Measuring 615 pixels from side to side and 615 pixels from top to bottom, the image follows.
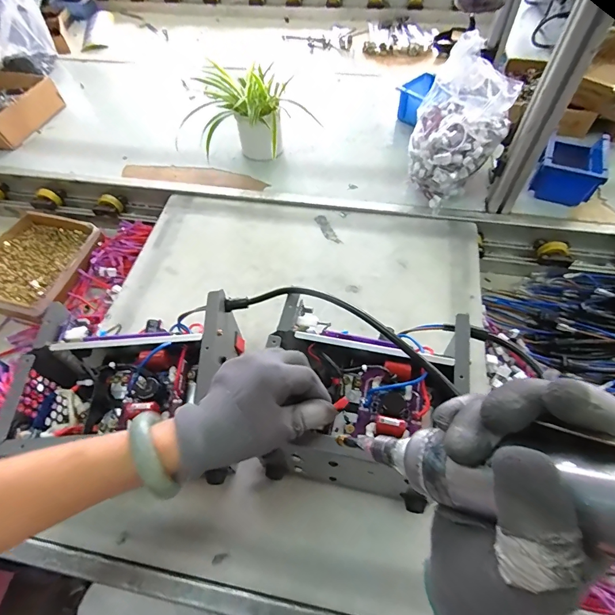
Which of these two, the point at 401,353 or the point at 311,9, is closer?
the point at 401,353

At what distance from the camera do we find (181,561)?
0.424m

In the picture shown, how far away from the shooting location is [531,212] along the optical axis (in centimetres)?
69.8

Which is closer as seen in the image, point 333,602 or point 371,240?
point 333,602

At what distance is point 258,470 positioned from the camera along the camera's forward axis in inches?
18.57

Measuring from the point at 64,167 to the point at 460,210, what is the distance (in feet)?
2.757

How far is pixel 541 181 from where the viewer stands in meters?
0.671

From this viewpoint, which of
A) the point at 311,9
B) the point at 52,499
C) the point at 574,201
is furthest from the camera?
the point at 311,9

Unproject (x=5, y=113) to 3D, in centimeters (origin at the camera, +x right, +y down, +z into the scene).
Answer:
(-68.9, -44.2, 85.7)

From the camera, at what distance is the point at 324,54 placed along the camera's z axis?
49.37 inches

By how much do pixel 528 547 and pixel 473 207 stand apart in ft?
2.163

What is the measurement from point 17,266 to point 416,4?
1.476 m

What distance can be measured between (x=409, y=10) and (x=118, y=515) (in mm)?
1663

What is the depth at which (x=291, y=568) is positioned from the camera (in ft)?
1.368

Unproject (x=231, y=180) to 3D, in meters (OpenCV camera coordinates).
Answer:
(-0.157, -0.264, 0.780)

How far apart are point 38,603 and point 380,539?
1010 mm

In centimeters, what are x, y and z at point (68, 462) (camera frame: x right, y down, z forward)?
(-17.6, 11.4, 27.6)

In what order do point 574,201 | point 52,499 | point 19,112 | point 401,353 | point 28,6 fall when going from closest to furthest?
point 52,499
point 401,353
point 574,201
point 19,112
point 28,6

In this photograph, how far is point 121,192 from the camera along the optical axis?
808 mm

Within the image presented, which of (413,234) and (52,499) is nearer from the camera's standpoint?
(52,499)

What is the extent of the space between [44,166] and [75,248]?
24.8 cm

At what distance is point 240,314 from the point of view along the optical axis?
2.016 ft

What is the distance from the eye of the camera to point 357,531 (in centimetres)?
42.6
